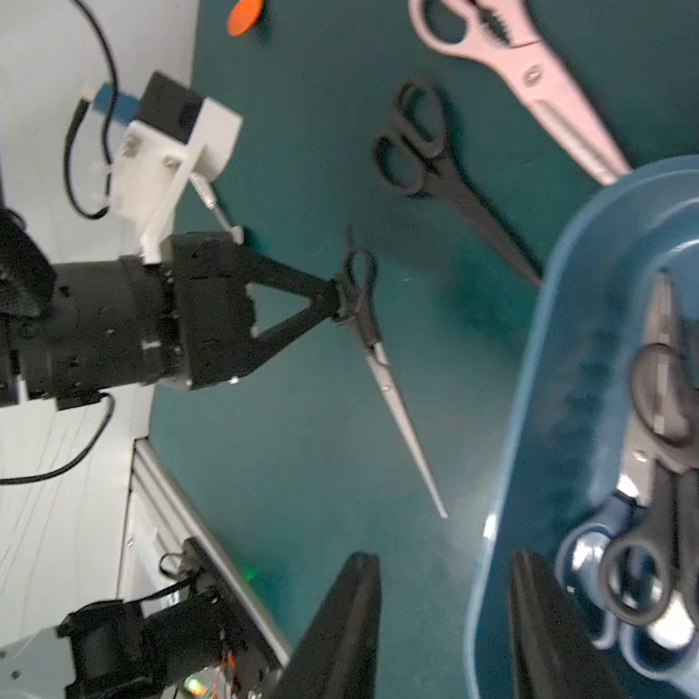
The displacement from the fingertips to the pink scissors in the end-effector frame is 2.0 inches to the right, 3.4 inches up and 9.5 inches forward.
